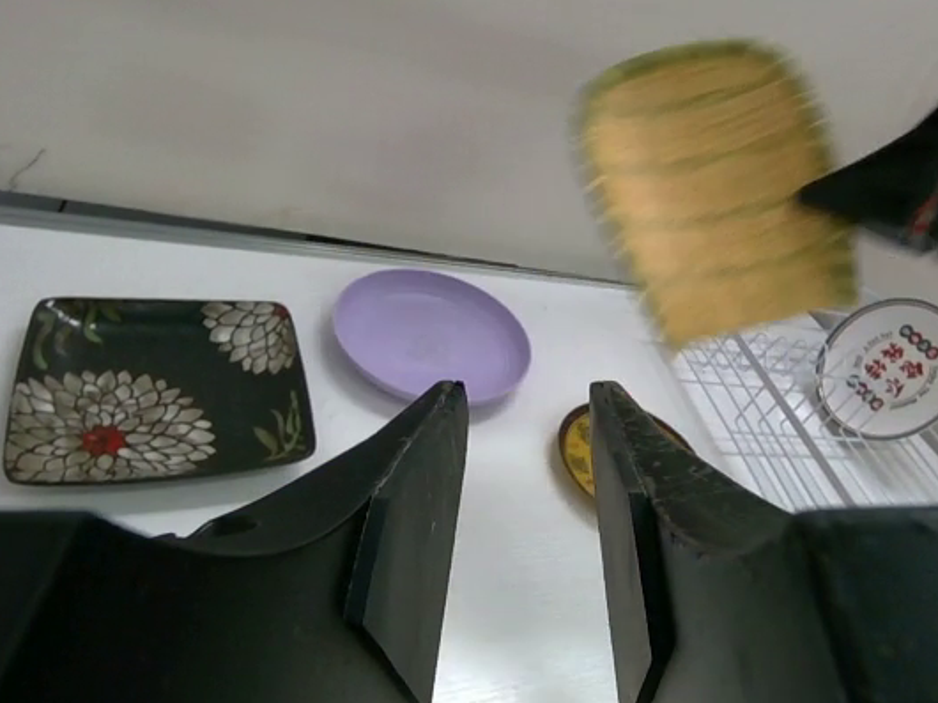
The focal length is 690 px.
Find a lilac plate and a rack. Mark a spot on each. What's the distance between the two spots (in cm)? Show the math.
Lilac plate: at (415, 328), depth: about 70.1 cm
Rack: at (749, 381), depth: about 85.4 cm
Difference in the image plane: about 38.8 cm
Depth difference = 85.4 - 70.1 = 15.3 cm
Distance = sqrt(difference in the image plane^2 + depth difference^2) = sqrt(38.8^2 + 15.3^2) = 41.7 cm
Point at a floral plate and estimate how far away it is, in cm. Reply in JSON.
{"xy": [135, 390], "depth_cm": 52.0}
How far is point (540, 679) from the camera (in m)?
0.46
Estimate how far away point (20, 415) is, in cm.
45.9
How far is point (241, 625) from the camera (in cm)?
5.2
